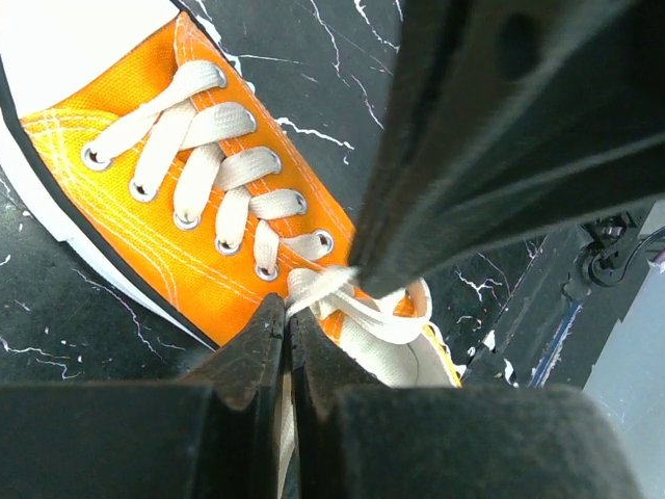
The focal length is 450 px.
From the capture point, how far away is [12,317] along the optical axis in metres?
0.15

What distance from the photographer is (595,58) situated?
7.8 cm

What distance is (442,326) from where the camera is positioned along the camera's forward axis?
0.28 m

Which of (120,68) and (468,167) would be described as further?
(120,68)

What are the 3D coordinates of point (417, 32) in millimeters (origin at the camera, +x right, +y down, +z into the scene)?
(16, -40, 85)

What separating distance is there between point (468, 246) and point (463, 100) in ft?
0.17

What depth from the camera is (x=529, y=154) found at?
3.56 inches

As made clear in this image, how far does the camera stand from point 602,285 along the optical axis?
362 millimetres

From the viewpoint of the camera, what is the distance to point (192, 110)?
0.14 metres

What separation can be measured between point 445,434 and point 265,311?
10.2 centimetres

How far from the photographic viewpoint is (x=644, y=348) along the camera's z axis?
16.77 inches

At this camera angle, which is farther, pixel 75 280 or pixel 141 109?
pixel 75 280

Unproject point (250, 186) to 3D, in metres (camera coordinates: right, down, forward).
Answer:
(-0.028, -0.021, 0.150)

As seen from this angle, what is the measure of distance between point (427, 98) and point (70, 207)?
116 mm

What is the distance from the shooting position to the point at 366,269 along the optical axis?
0.12m

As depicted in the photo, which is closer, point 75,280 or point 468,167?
point 468,167

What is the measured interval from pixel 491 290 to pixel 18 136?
27.4 cm
